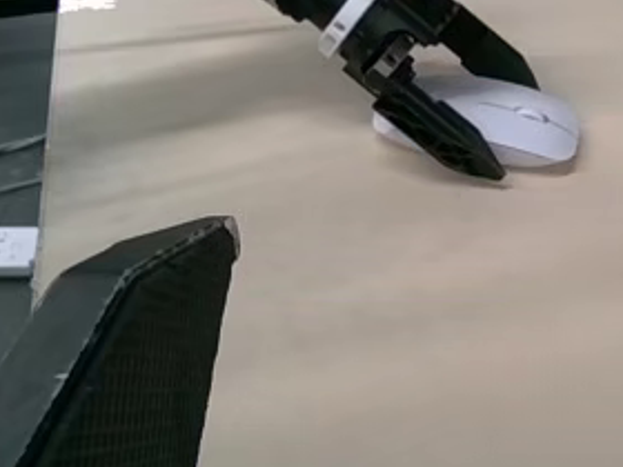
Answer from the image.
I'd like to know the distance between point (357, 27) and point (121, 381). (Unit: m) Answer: 0.357m
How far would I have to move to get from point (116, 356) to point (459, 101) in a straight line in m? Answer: 0.394m
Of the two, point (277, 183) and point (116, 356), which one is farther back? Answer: Point (277, 183)
